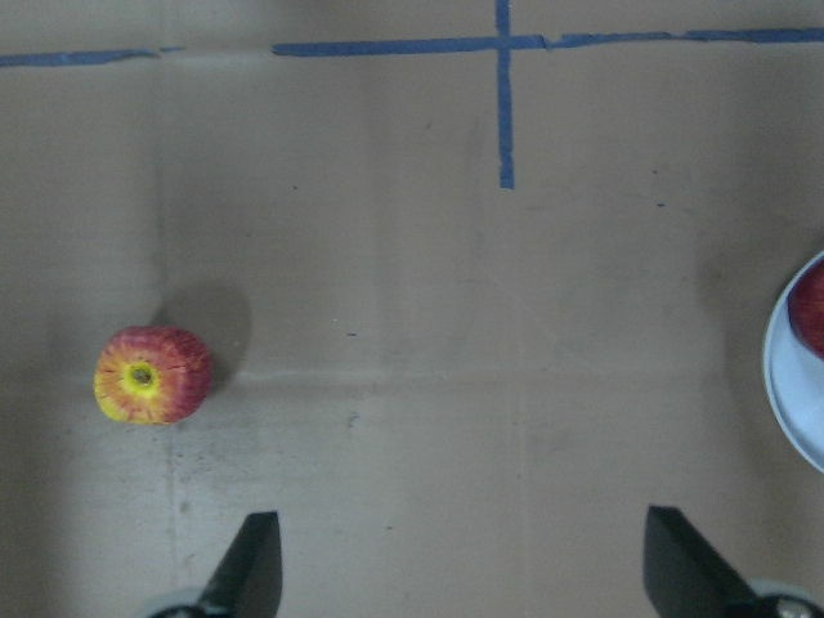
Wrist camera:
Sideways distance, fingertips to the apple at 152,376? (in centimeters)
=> 17.8 to the left
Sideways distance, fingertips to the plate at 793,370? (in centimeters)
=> 24.7 to the right
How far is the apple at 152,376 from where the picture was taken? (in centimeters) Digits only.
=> 37.4
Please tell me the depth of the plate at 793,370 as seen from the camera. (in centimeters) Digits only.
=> 41.0
